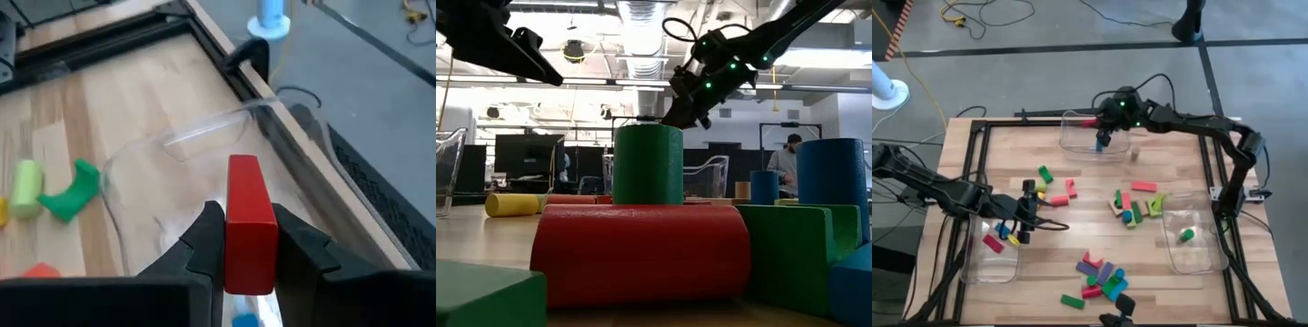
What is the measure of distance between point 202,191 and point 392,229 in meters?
0.182

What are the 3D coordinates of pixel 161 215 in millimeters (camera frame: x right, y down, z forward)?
(-58, 52, 303)

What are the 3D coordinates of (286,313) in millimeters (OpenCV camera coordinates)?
(20, 44, 87)

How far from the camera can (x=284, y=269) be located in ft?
0.284

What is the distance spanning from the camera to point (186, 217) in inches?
11.75

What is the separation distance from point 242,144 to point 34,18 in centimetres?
49.8

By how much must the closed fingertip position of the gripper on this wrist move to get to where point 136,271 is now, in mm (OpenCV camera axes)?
(-86, 80, 163)

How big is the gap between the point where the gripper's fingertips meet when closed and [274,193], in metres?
0.200

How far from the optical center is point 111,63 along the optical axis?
46.6 cm

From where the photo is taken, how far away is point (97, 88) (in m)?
0.433

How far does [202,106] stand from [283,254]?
1.056 ft

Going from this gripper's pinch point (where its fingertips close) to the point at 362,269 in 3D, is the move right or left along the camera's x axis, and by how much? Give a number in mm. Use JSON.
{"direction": "right", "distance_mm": 19}

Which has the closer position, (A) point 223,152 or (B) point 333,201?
(B) point 333,201

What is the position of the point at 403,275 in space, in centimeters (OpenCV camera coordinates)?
(2.6, 1.6, 4.1)

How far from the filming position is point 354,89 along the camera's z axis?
1.457 metres

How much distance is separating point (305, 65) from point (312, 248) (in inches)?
66.26

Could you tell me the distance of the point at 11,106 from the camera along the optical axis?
43.0cm

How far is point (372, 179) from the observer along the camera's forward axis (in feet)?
0.975

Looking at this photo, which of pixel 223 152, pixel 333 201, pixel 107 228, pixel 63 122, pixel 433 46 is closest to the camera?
pixel 333 201

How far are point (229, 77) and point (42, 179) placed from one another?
10.32 inches

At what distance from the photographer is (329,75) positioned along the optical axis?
152.6cm

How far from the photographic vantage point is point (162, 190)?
0.321 meters

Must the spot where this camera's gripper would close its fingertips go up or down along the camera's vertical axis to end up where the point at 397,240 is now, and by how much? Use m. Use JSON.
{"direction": "down", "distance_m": 0.047}

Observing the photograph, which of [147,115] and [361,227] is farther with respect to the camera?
[147,115]

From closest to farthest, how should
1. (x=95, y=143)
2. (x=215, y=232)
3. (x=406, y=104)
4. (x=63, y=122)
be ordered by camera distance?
(x=215, y=232)
(x=95, y=143)
(x=63, y=122)
(x=406, y=104)

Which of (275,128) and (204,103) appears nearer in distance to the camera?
(275,128)

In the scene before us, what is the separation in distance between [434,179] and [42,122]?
51.75 inches
